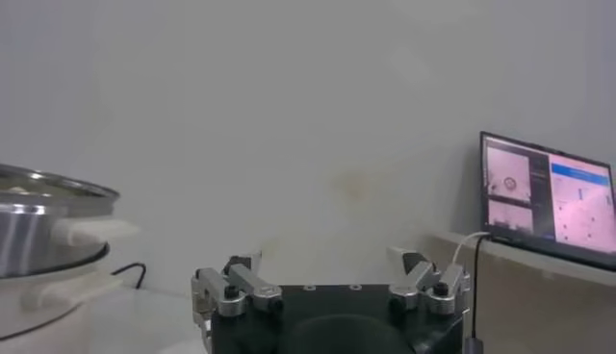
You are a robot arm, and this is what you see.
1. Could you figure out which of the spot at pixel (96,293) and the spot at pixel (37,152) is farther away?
The spot at pixel (37,152)
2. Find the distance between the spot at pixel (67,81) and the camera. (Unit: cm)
70.5cm
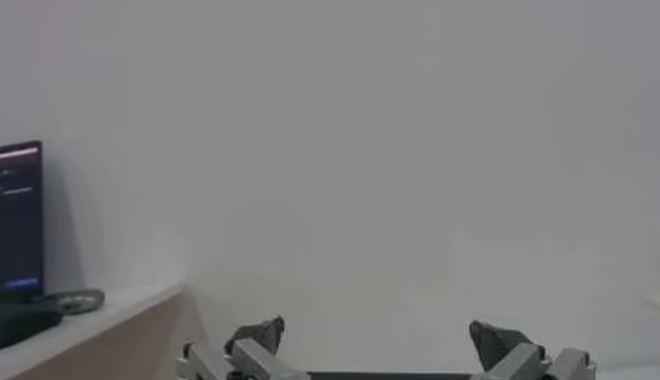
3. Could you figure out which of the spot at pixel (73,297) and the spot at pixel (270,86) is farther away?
The spot at pixel (270,86)
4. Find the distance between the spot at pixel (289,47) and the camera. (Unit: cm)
72.8cm
